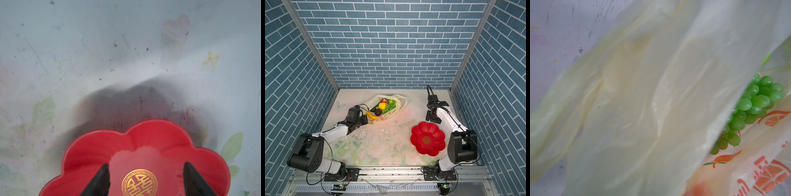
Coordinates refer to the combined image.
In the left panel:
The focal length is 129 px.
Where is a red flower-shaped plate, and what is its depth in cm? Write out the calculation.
Position in the image: (97, 145)
Endpoints: (62, 162), (225, 162)
Apparent span = 225 - 62 = 163 px
Real span ≈ 19.8 cm
Depth = focal length · real span / apparent span = 129 · 19.8 / 163 = 15.7 cm
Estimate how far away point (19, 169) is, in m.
0.201
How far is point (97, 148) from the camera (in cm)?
17.1
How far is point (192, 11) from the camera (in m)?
0.179
